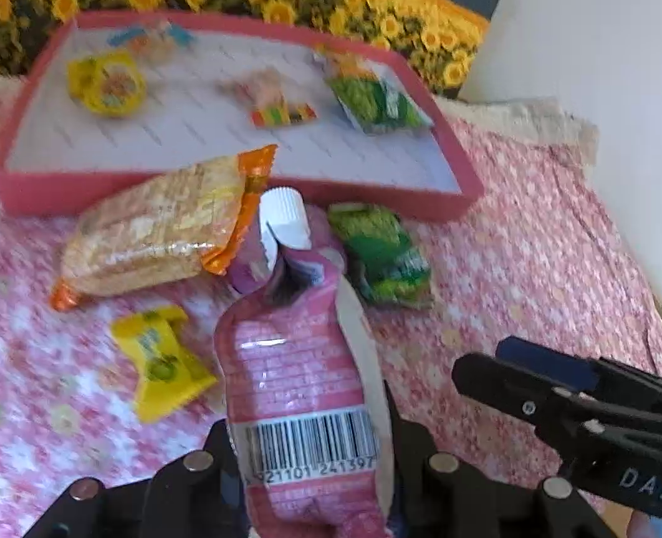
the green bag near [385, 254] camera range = 17.6 centimetres
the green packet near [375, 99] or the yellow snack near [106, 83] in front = The yellow snack
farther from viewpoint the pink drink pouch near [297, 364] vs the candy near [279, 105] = The candy
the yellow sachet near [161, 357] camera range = 12.6 centimetres
